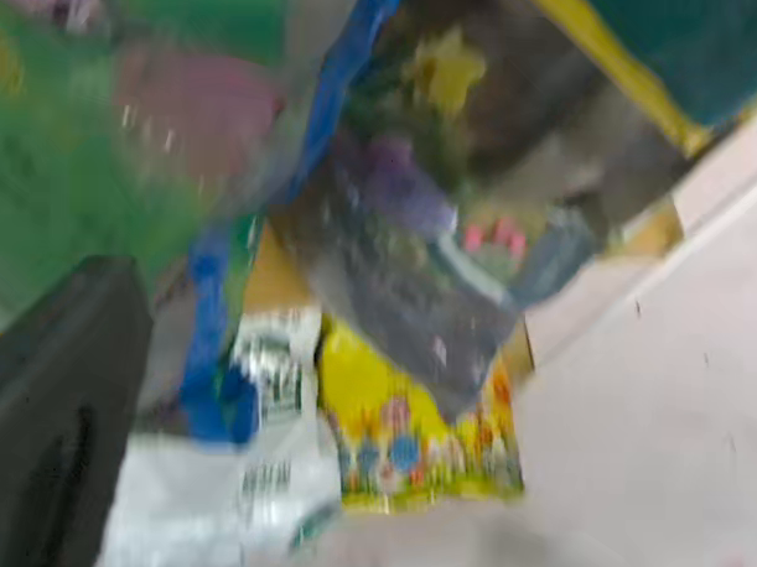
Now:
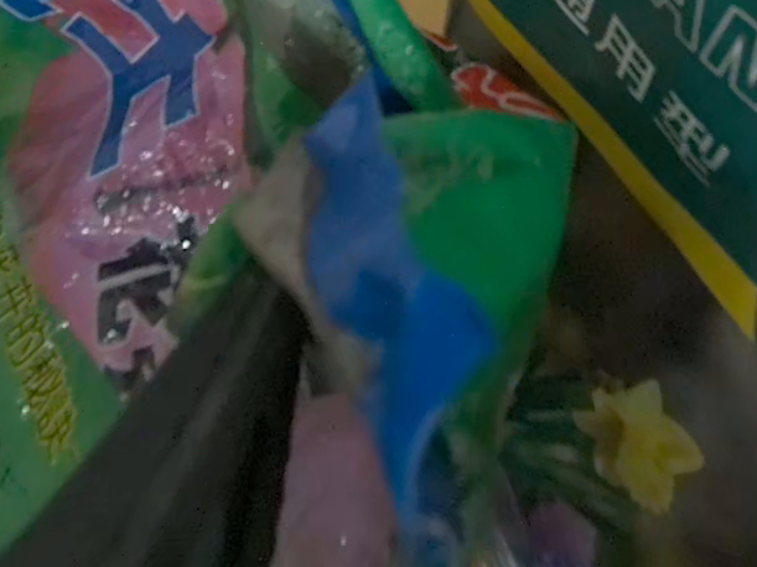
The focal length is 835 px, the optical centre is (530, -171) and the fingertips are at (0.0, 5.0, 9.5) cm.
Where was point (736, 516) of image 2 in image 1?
[508, 98]
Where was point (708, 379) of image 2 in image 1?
[492, 16]
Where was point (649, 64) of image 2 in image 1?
out of view
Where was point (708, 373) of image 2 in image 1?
[492, 12]
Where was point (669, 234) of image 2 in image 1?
out of view
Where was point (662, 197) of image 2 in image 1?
out of view
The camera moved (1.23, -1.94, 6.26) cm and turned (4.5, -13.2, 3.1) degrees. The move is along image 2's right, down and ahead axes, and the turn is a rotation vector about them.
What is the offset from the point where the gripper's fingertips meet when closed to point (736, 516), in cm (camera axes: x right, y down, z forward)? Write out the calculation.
Same point in image 1: (508, 98)
Lens distortion: small
With the camera's turn undone = (508, 98) rotated by (-4.5, 13.2, -3.1) degrees = (722, 175)
Shift in y = 175 − 516 = -341 px
Pixels from centre = 175 − (-171) = 346 px
Depth = (focal length × move down − pixels from centre × move ahead) ÷ shift = (835 × (-1.94) − 346 × 6.26) ÷ (-341) = (-1619.9 − 2165.96) ÷ (-341) = -3785.86 ÷ (-341) = 11.1 cm
Right of the camera ≈ 2.8 cm
Down from the camera ≈ 8.6 cm
From the fingertips = (right, down, depth) − fingertips = (2.8, 8.6, 11.1) − (0.0, 5.0, 9.5) = (2.8, 3.6, 1.6) cm
If I closed now, would that point be between the fingertips? no
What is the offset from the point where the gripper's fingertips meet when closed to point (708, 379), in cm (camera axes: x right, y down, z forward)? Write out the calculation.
Same point in image 1: (492, 16)
Lens distortion: small
With the camera's turn undone = (492, 16) rotated by (-4.5, 13.2, -3.1) degrees = (700, 87)
Shift in y = 87 − 379 = -292 px
Pixels from centre = 87 − (-171) = 258 px
Depth = (focal length × move down − pixels from centre × move ahead) ÷ shift = (835 × (-1.94) − 258 × 6.26) ÷ (-292) = (-1619.9 − 1615.08) ÷ (-292) = -3234.98 ÷ (-292) = 11.1 cm
Right of the camera ≈ 2.4 cm
Down from the camera ≈ 6.9 cm
From the fingertips = (right, down, depth) − fingertips = (2.4, 6.9, 11.1) − (0.0, 5.0, 9.5) = (2.4, 1.9, 1.6) cm
If I closed now, would that point be between the fingertips? no
